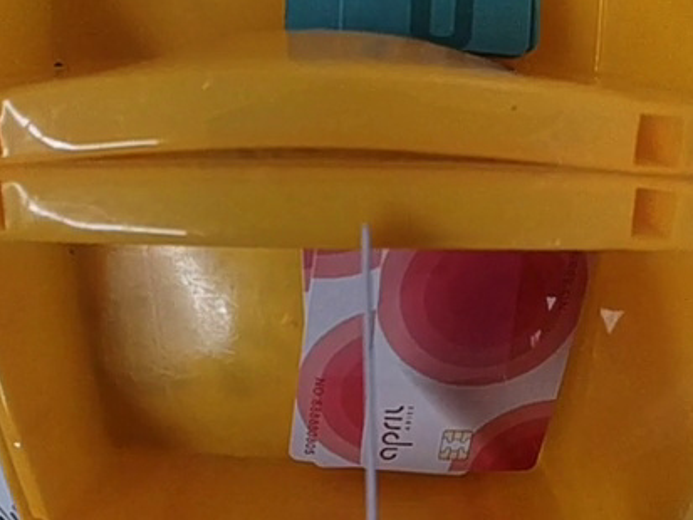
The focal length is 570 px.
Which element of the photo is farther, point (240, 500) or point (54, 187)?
point (240, 500)

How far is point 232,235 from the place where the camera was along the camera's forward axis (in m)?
0.078

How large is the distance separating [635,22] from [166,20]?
0.364 feet

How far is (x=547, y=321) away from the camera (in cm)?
13.9

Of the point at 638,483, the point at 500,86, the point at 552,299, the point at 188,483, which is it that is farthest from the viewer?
the point at 188,483

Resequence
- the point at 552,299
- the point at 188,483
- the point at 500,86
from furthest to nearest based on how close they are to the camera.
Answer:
the point at 188,483 → the point at 552,299 → the point at 500,86

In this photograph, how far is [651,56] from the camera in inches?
4.10

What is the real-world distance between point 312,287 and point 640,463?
0.289 ft

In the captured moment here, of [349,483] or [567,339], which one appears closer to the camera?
[567,339]

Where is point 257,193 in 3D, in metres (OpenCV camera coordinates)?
(-0.012, -0.009, 0.075)

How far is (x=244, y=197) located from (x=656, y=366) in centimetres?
8.9

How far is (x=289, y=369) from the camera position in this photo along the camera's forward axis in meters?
0.162

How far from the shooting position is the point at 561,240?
2.93 inches

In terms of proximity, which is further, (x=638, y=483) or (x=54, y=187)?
(x=638, y=483)

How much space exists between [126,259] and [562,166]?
0.120 m

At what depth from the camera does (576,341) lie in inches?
5.54

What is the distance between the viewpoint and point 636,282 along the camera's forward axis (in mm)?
114

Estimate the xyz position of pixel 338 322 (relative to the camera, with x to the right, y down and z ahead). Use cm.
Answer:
(-0.2, 1.6, 14.3)

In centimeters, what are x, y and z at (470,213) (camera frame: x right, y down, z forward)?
(1.6, -0.6, 7.4)

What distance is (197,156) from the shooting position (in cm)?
7.6

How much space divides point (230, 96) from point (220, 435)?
127 millimetres

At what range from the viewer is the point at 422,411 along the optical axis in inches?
5.90

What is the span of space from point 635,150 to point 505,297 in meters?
0.072
